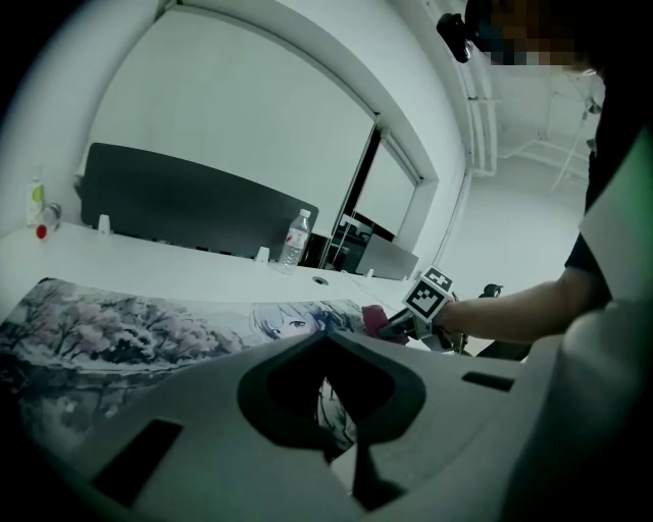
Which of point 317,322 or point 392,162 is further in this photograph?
point 392,162

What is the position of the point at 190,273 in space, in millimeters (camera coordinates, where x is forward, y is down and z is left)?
(296, 37, 322)

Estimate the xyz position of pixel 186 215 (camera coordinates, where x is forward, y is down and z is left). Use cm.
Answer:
(34.0, -12.1, 39.6)

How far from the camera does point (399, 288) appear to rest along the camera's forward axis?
973 mm

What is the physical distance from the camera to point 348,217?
3.417 feet

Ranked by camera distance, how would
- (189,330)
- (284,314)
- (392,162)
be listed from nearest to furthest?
(189,330), (284,314), (392,162)

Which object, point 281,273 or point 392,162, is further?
point 392,162

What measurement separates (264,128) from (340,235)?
2.494ft

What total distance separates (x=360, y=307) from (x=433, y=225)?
1.56 metres

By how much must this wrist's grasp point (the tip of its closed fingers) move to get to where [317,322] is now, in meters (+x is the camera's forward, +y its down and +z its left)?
(0.227, 0.095, 0.027)

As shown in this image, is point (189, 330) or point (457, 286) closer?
point (189, 330)

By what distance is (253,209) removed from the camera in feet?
1.46

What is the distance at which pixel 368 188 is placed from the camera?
102.1 cm

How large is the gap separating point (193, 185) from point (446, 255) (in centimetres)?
286.4

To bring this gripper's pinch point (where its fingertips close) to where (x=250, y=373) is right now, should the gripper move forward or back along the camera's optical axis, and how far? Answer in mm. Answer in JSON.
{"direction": "back", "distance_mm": 57}

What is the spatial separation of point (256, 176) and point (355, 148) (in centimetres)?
58.2

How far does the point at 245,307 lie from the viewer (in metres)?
0.29

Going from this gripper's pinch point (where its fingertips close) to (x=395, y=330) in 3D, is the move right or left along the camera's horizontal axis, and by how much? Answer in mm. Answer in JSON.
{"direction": "right", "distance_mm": 144}

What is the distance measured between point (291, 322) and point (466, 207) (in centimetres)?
298.9

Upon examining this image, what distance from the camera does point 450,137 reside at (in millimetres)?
1147

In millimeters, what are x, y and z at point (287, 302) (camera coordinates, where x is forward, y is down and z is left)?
(368, 110, 96)

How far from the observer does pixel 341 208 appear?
0.89 metres

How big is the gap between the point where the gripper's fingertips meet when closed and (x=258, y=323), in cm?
21.4

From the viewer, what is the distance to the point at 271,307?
0.33 m

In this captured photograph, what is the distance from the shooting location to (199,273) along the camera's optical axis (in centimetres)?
31.4

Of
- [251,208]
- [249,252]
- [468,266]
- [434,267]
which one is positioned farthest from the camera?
[468,266]

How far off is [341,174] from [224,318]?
0.84m
